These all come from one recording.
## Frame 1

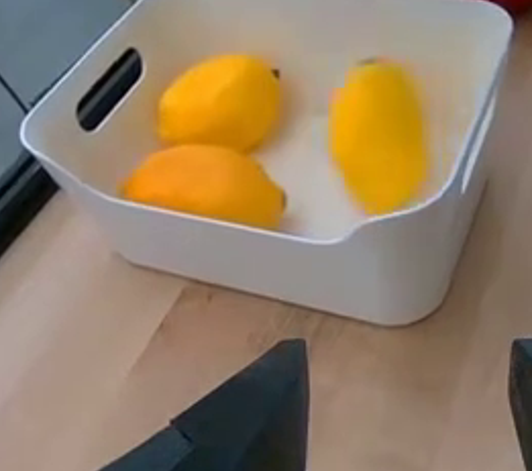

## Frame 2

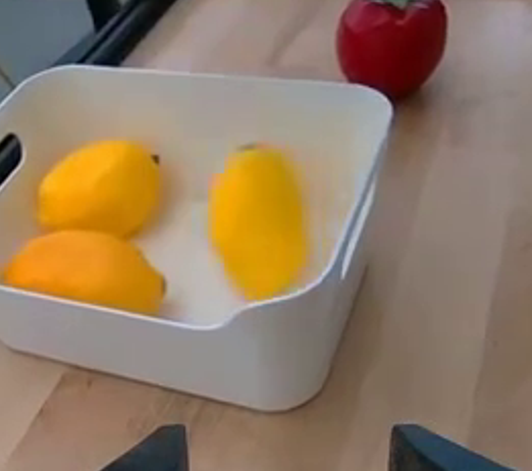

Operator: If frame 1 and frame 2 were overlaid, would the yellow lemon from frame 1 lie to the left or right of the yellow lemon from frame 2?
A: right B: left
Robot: A
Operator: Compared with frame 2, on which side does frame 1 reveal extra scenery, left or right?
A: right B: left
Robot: B
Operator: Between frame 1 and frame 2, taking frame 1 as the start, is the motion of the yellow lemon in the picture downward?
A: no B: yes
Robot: B
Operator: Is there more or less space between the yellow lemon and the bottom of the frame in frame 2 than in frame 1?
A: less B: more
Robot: A
